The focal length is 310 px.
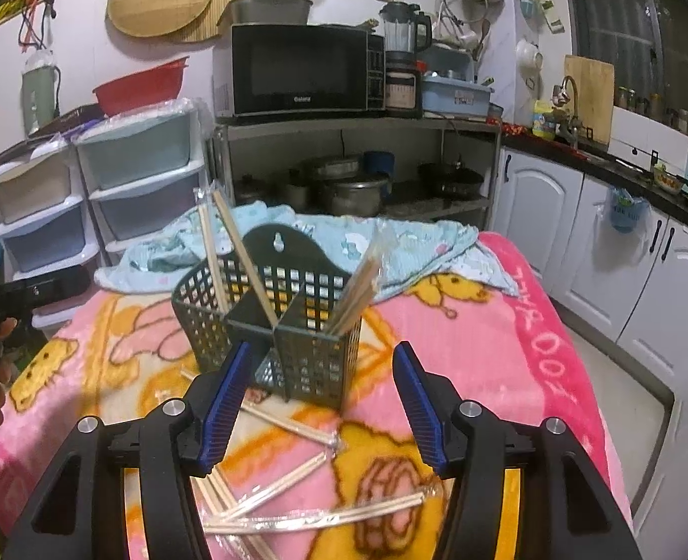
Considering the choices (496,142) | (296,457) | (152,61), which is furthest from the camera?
(496,142)

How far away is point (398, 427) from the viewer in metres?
0.277

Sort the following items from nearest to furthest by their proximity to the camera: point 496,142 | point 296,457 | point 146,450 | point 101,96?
point 146,450 → point 296,457 → point 101,96 → point 496,142

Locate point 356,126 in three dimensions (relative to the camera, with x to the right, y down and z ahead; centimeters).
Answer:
(4.1, -44.3, 82.1)

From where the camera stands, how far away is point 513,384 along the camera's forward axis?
1.019 ft

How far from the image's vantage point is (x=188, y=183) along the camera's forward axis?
0.737 metres

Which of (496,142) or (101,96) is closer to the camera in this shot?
(101,96)

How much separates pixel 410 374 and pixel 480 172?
1.508m

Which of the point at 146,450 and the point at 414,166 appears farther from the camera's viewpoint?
the point at 414,166

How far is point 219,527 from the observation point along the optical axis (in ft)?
0.587

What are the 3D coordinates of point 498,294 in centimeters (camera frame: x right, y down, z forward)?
(25.2, 2.4, 45.8)

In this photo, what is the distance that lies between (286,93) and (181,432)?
0.827m

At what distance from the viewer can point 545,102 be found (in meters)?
1.269

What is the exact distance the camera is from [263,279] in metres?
0.314

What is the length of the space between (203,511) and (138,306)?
0.353 metres

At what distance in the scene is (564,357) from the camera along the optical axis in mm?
331

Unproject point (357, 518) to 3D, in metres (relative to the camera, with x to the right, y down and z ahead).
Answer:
(0.015, 0.195, 0.198)

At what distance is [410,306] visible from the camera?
17.28 inches

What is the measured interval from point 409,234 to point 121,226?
0.762m

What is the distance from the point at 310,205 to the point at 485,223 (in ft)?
2.857

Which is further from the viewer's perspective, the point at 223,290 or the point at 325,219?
the point at 325,219

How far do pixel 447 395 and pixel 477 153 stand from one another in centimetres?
152.2

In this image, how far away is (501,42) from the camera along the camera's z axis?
1129mm
